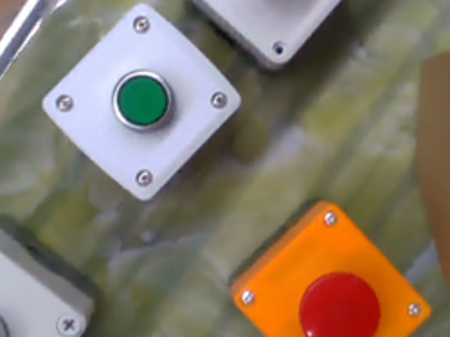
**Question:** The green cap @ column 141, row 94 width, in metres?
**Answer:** Around 0.027 metres

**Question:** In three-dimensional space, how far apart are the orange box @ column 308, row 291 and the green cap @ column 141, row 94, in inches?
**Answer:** Around 5.1 inches

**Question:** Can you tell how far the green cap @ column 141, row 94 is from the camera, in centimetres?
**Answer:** Around 40.2 centimetres

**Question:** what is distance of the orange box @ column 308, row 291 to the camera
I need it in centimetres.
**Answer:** Around 41.5 centimetres

